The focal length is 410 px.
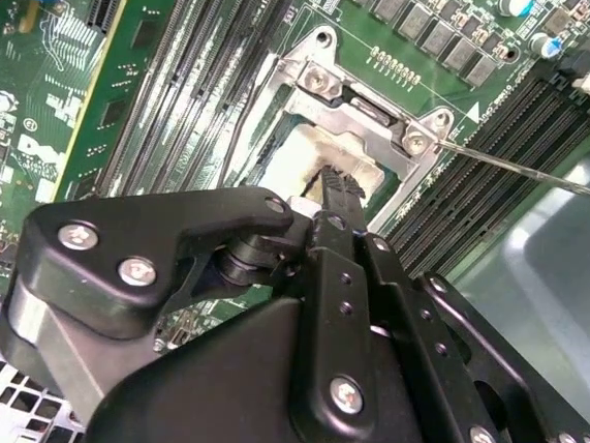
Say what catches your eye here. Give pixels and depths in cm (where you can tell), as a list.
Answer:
- cpu (290,158): 16.2 cm
- thin locking lever (523,170)

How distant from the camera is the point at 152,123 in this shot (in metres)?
0.16

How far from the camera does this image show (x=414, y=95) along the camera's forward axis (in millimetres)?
155

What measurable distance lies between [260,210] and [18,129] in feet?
0.40

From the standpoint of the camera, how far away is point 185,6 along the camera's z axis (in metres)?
0.14

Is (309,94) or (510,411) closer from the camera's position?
(510,411)

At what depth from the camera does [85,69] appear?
0.498ft

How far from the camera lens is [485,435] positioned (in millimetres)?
67

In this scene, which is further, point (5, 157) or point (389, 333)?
point (5, 157)

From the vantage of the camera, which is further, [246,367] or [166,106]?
[166,106]

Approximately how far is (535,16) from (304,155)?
0.10 metres

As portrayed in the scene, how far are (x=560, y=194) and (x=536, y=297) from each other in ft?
0.16

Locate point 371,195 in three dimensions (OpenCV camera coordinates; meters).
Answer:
(0.032, -0.011, 0.173)

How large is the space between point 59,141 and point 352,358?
154 millimetres

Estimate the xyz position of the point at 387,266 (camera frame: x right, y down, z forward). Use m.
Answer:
(0.026, 0.013, 0.115)

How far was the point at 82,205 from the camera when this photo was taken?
76 millimetres

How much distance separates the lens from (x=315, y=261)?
0.10m

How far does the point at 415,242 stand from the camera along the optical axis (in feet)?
0.62
